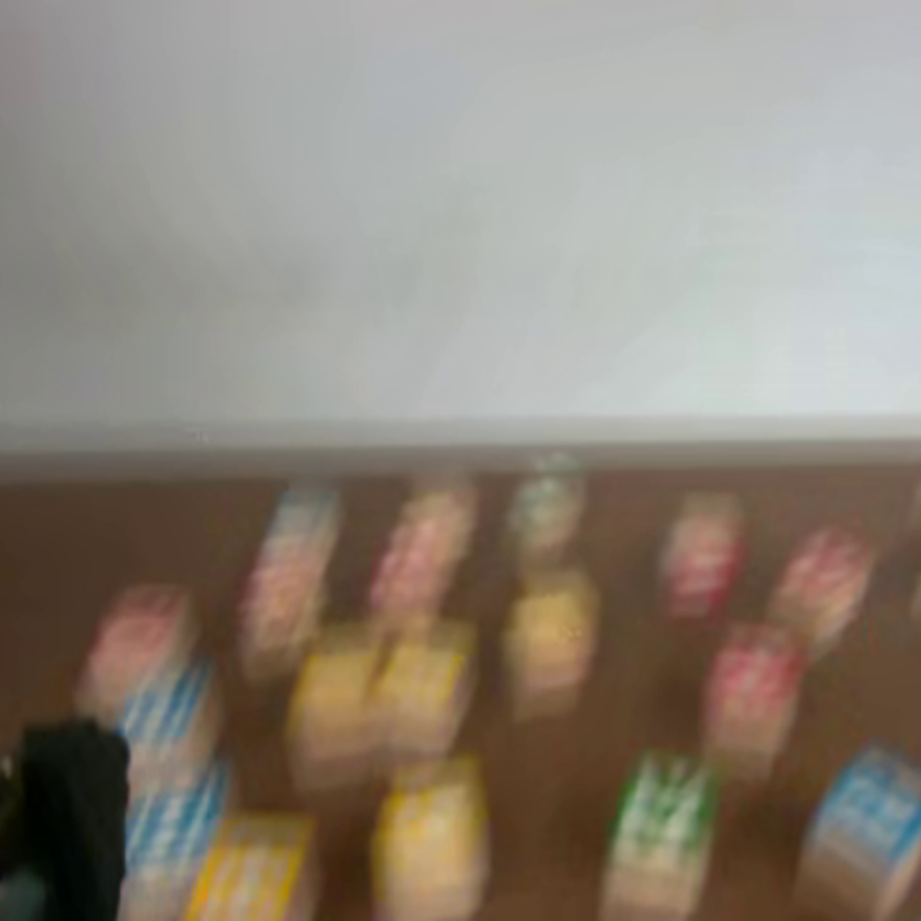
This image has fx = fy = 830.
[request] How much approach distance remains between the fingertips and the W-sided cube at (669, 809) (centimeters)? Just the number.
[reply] 13.5
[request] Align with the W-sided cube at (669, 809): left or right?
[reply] right
